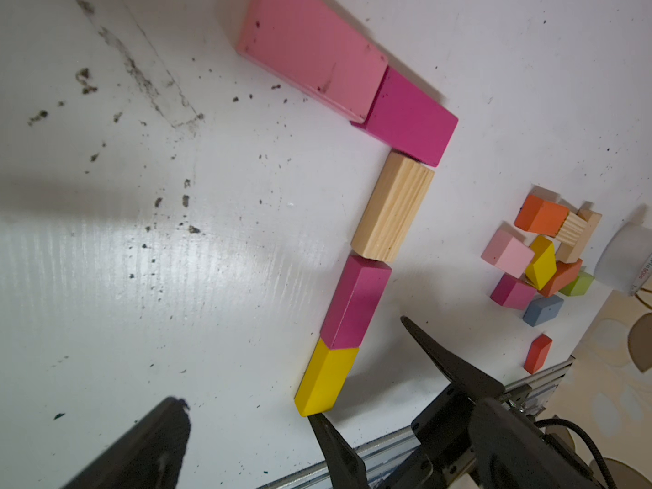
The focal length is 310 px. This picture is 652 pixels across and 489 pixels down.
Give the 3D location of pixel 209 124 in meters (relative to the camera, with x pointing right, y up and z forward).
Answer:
(-0.048, 0.047, 0.127)

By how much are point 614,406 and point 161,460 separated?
2.798ft

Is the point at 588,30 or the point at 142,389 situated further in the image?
the point at 588,30

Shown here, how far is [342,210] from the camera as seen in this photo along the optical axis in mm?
179

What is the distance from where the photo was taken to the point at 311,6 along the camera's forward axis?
0.369 feet

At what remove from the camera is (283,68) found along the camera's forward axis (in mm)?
117

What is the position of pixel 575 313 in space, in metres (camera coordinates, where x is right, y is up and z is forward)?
(0.417, -0.107, 0.503)

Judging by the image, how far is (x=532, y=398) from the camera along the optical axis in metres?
0.60

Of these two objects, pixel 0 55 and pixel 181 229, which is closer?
pixel 0 55

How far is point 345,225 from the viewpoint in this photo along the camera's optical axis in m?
0.18

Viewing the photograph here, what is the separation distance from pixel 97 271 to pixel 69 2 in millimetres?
90

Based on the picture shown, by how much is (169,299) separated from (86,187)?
0.06m

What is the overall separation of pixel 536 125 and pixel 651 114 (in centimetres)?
22.2

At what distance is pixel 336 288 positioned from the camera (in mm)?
204

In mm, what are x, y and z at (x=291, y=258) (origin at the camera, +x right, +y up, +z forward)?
(-20, -8, 176)

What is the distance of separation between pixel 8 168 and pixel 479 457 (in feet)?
0.57

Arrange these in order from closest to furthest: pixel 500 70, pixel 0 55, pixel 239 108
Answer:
pixel 0 55 → pixel 239 108 → pixel 500 70

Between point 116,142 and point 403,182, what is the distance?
13.6cm

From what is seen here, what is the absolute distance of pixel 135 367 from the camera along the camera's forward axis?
0.518 feet

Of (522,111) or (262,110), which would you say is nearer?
(262,110)

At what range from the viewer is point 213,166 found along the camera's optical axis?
135 millimetres

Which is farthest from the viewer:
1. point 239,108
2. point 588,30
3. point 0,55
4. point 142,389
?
point 588,30

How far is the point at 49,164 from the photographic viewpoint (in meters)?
0.11
